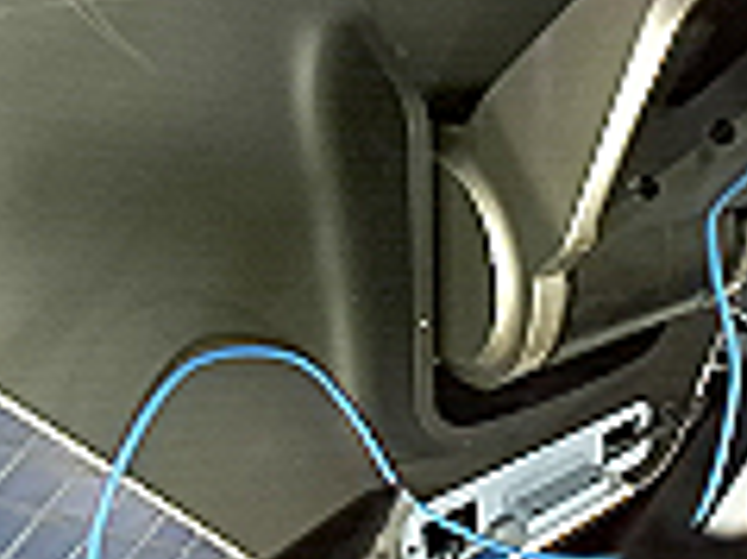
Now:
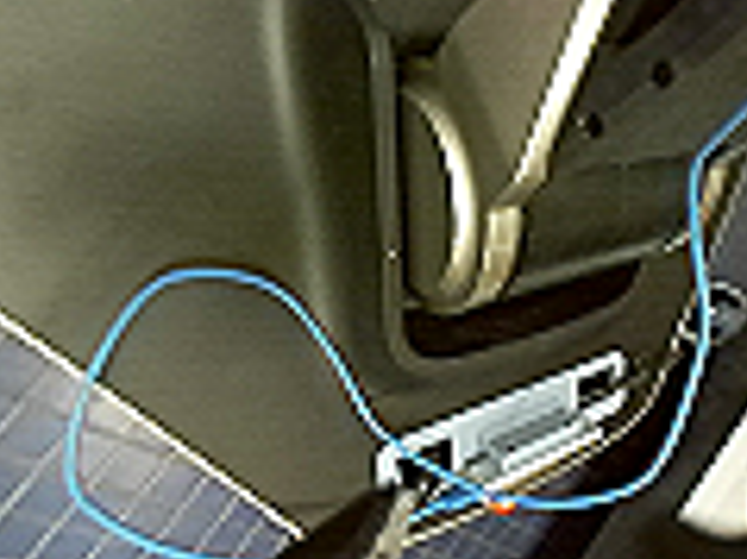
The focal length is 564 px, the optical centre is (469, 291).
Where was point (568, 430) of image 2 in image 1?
[593, 485]
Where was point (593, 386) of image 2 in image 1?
[621, 436]
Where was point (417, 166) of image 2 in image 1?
[453, 232]
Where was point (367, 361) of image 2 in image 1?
[393, 428]
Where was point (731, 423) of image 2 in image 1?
[743, 454]
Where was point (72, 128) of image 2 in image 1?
[92, 204]
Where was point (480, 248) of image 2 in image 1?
[522, 324]
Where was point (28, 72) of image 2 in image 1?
[46, 148]
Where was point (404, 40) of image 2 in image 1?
[433, 93]
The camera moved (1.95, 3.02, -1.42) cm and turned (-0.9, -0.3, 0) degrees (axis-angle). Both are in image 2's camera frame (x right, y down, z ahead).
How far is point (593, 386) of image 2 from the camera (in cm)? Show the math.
Same point in image 1: (621, 436)
Lens distortion: small
With the camera's turn undone = (621, 436) rotated by (0.9, 0.3, 0) degrees = (624, 427)
Shift in y = 427 − 386 = 41 px
Pixels from centre = 427 − 291 = 136 px
Depth = (focal length × move down − pixels from centre × move ahead) / shift = (564 × 3.02 − 136 × (-1.42)) / 41 = (1703.28 − (-193.12)) / 41 = 1896.4 / 41 = 46.3 cm
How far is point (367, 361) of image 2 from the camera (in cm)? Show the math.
Same point in image 1: (393, 428)
Lens distortion: small
With the camera's turn undone = (393, 428) rotated by (0.9, 0.3, 0) degrees = (396, 419)
Shift in y = 419 − 361 = 58 px
Pixels from centre = 419 − 291 = 128 px
Depth = (focal length × move down − pixels from centre × move ahead) / shift = (564 × 3.02 − 128 × (-1.42)) / 58 = (1703.28 − (-181.76)) / 58 = 1885.04 / 58 = 32.5 cm
